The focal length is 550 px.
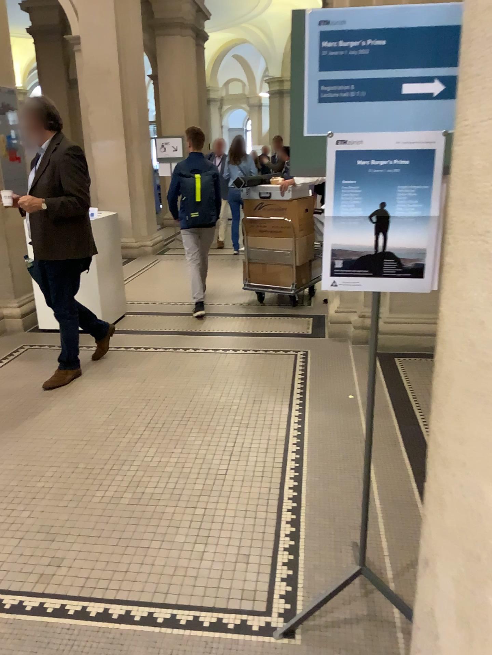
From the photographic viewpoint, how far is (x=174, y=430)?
307 cm

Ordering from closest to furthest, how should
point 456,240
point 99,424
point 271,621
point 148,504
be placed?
point 456,240
point 271,621
point 148,504
point 99,424

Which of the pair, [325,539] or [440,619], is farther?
[325,539]

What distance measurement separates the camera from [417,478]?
256 cm

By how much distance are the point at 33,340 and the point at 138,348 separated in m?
1.05

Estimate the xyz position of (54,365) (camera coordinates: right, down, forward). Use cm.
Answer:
(-146, 30, 412)

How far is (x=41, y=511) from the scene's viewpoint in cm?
238

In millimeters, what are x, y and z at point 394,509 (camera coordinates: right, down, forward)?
(626, 780, 2312)

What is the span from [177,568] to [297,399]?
62.0 inches

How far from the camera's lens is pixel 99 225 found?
4.74 metres

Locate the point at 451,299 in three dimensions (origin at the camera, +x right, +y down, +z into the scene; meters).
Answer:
(0.31, -0.04, 0.82)

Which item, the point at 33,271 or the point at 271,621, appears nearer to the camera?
the point at 271,621

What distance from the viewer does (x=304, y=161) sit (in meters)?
1.46

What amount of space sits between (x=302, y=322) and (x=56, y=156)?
2428 millimetres

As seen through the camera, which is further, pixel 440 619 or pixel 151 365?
pixel 151 365

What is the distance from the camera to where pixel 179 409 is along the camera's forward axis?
131 inches

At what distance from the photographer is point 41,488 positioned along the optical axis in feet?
8.36

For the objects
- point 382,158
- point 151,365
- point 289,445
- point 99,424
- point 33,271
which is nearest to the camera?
point 382,158

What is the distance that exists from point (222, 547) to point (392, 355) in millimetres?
2374

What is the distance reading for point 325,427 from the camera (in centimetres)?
306

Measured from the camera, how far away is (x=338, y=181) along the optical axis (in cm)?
145

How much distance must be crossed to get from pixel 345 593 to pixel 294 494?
0.61 metres

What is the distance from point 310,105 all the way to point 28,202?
109 inches
